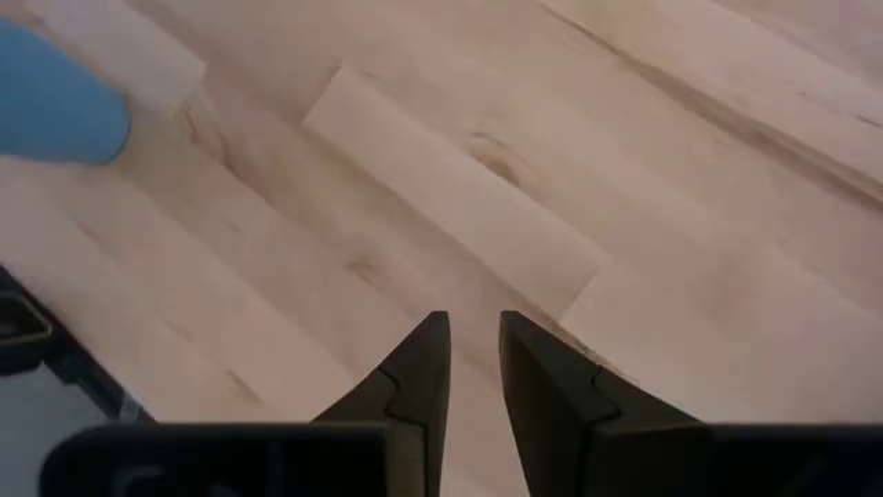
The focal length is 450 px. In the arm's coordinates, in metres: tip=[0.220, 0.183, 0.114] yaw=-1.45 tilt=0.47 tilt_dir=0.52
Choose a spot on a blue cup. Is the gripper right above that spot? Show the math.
Blue cup: at (62, 109)
Spot straight below the gripper: (506, 304)
Offset right in the image: about -0.245 m
Offset up in the image: about 0.107 m
Image right, in the arm's axes = (cos(yaw), sin(yaw)) = (cos(-1.45), sin(-1.45)) = (0.121, -0.993)
Image up, in the arm's axes = (-sin(yaw), cos(yaw)) = (0.993, 0.121)
Move = offset right * image right + offset up * image up = -0.245 * (0.121, -0.993) + 0.107 * (0.993, 0.121) = (0.077, 0.256) m
Target = tip + move = (0.220, 0.183) + (0.077, 0.256) = (0.297, 0.439) m
Distance to move = sqrt(0.077^2 + 0.256^2) = 0.267 m
Lined up (within 0.02 m)? 0.267 >= 0.02, so no
